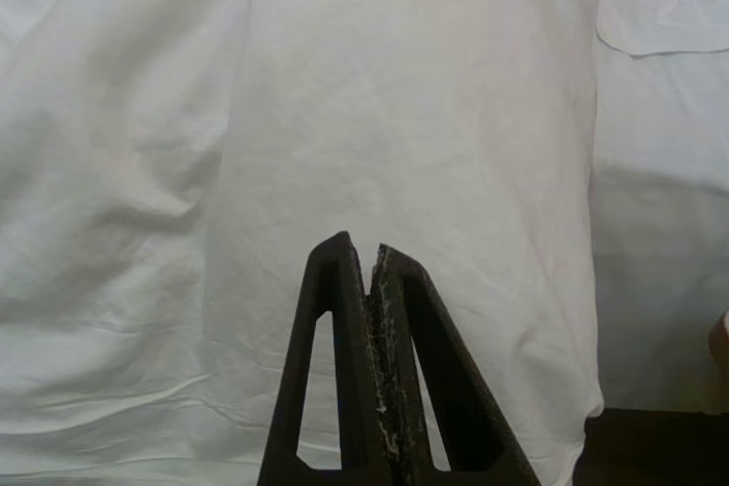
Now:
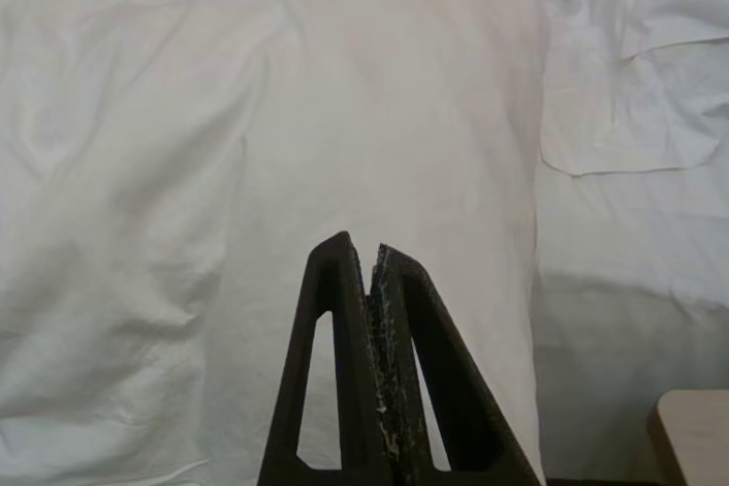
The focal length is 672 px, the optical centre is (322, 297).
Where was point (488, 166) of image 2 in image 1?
[545, 21]
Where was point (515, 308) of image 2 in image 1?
[574, 193]
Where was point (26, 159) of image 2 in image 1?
out of view
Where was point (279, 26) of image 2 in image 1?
out of view
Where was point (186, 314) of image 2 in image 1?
[182, 203]
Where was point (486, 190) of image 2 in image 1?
[543, 49]
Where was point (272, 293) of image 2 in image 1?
[282, 171]
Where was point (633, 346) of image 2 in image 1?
[695, 256]
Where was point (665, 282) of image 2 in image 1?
out of view
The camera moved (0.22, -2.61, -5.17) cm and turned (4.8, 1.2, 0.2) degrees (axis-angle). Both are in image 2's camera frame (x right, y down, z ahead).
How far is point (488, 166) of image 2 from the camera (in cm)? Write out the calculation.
Match in image 1: (545, 21)
Lens distortion: small
Without the rotation = (545, 21) rotated by (-4.8, -1.2, -0.2) degrees = (522, 86)
Parallax in y = 86 - 166 = -80 px
Pixels from centre = 86 - 297 = -211 px
Depth = (focal length * move down - pixels from centre * move ahead) / parallax = (672 * (-2.61) - (-211) * (-5.17)) / (-80) = (-1753.92 - 1090.87) / (-80) = -2844.79 / (-80) = 35.6 cm
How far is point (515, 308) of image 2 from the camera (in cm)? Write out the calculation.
Match in image 1: (574, 193)
Lens distortion: small
Without the rotation = (574, 193) rotated by (-4.8, -1.2, -0.2) degrees = (556, 250)
Parallax in y = 250 - 308 = -58 px
Pixels from centre = 250 - 297 = -47 px
Depth = (focal length * move down - pixels from centre * move ahead) / parallax = (672 * (-2.61) - (-47) * (-5.17)) / (-58) = (-1753.92 - 242.99) / (-58) = -1996.91 / (-58) = 34.4 cm
